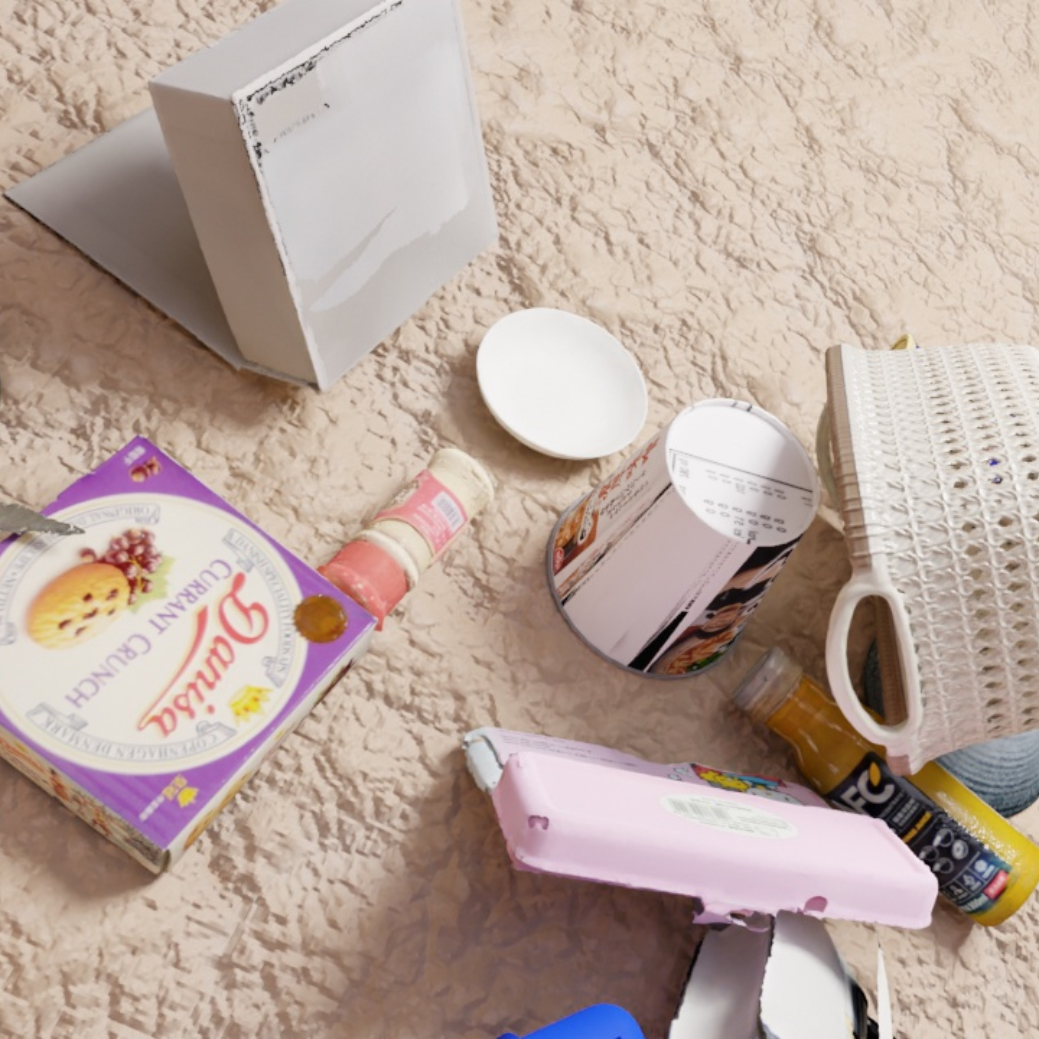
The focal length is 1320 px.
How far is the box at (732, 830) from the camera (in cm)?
61.8
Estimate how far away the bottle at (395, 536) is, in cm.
67.6
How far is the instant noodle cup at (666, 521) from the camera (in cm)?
70.4
